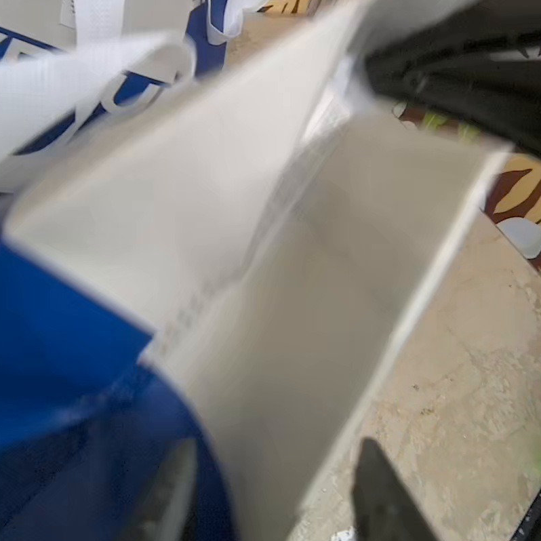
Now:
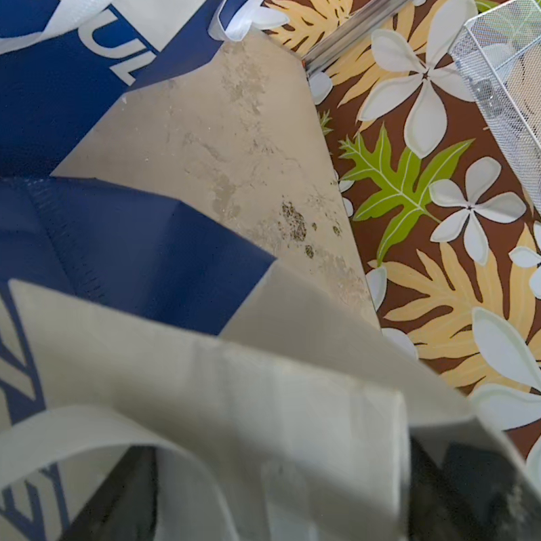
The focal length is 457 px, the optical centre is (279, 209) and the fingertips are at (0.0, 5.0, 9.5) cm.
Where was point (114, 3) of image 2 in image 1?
[118, 64]
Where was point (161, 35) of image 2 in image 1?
[167, 69]
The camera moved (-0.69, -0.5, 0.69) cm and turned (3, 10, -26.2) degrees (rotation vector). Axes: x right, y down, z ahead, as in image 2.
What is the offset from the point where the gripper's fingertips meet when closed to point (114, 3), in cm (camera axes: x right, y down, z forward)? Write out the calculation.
Same point in image 1: (118, 64)
Lens distortion: small
Without the rotation = (118, 64) rotated by (-3, -10, 26.2) degrees = (111, 4)
Shift in x = 111 - 114 = -3 px, too small to triangulate
Estimated depth ≈ 24.0 cm
Right of the camera ≈ -8.6 cm
Down from the camera ≈ -10.1 cm
From the fingertips = (right, down, depth) - fingertips = (-8.6, -10.1, 24.0) - (0.0, 5.0, 9.5) = (-8.6, -15.1, 14.5) cm
Between the fingers? no
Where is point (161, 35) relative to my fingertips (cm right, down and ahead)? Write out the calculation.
Same point in image 1: (167, 69)
Lens distortion: small
Without the rotation = (167, 69) rotated by (-3, -10, 26.2) degrees = (156, 34)
Shift in x = 156 - 161 = -5 px, too small to triangulate
Estimated depth ≈ 24.9 cm
Right of the camera ≈ -6.4 cm
Down from the camera ≈ -8.9 cm
From the fingertips = (right, down, depth) - fingertips = (-6.4, -8.9, 24.9) - (0.0, 5.0, 9.5) = (-6.4, -13.9, 15.4) cm
Between the fingers? no
